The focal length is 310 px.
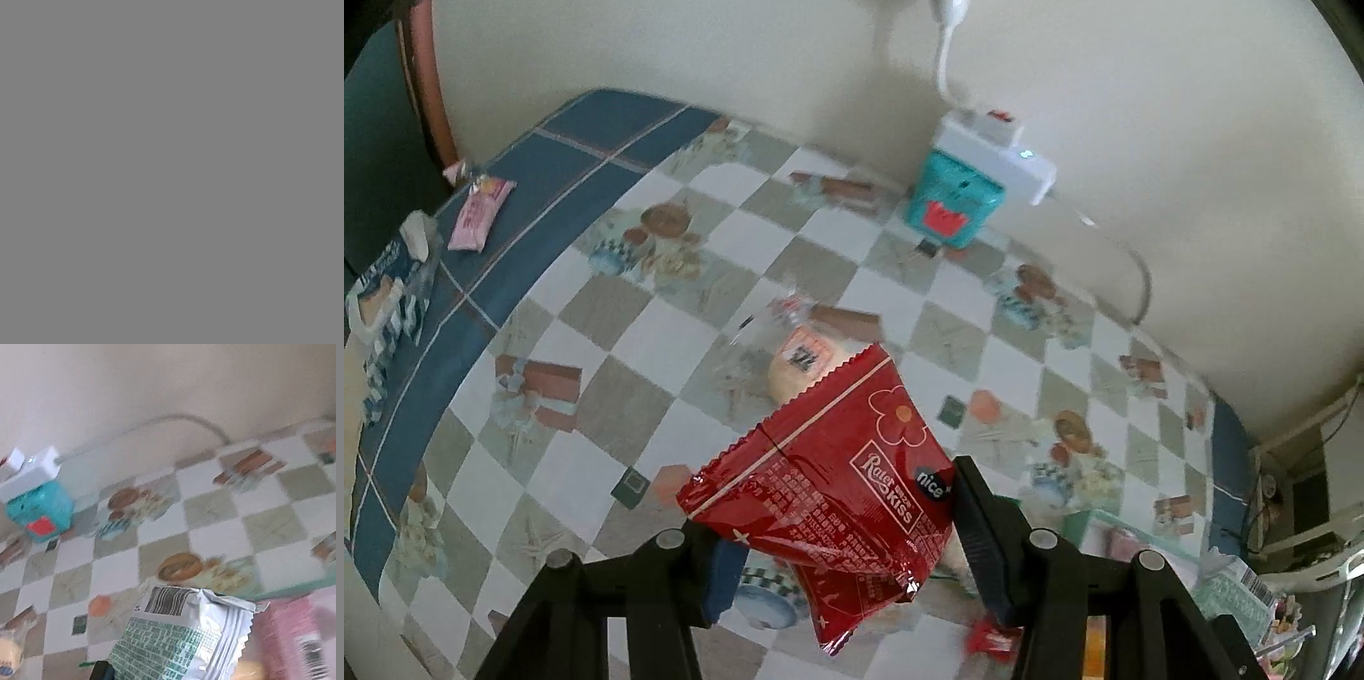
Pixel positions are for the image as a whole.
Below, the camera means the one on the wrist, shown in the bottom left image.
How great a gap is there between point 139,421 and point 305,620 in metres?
0.353

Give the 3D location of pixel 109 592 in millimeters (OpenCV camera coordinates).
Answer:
(-69, 95, 353)

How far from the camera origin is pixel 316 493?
355mm

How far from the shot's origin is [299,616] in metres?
0.223

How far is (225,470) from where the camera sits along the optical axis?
1.437ft

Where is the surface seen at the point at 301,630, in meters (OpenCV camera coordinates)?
(0.106, 0.087, 0.212)

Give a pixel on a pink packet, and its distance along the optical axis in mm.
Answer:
(301, 651), 199 mm

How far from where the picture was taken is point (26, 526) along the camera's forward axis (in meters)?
0.448

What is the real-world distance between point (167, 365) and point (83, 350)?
113 millimetres

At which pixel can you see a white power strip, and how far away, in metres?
(28, 476), 0.405 metres

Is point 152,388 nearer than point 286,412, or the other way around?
point 152,388

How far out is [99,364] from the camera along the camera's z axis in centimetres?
38.6

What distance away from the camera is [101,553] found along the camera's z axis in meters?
0.406

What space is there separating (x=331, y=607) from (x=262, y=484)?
0.194 m

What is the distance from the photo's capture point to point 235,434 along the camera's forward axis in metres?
0.479

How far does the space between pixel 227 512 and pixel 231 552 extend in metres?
0.064

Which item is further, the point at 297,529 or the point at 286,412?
the point at 286,412

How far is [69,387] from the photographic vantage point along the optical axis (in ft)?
1.311

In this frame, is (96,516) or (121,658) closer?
(121,658)
